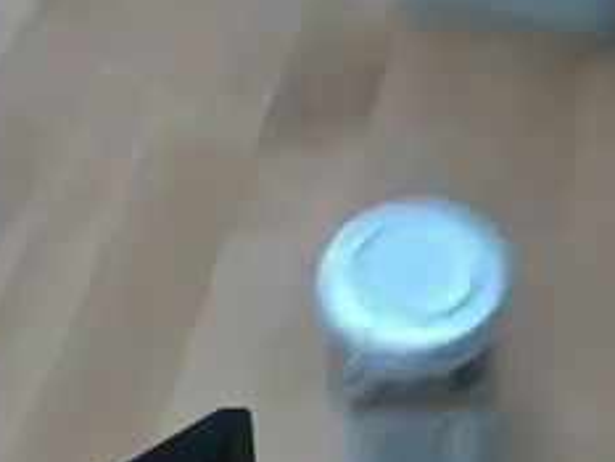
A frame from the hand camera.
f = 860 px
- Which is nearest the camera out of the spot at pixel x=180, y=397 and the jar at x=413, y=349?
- the jar at x=413, y=349
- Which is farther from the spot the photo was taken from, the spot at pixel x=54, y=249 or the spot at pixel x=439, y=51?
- the spot at pixel x=439, y=51
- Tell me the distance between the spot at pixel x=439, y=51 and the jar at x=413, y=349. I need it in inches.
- 9.9 inches
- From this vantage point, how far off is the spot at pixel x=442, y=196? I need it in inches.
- 14.0 inches
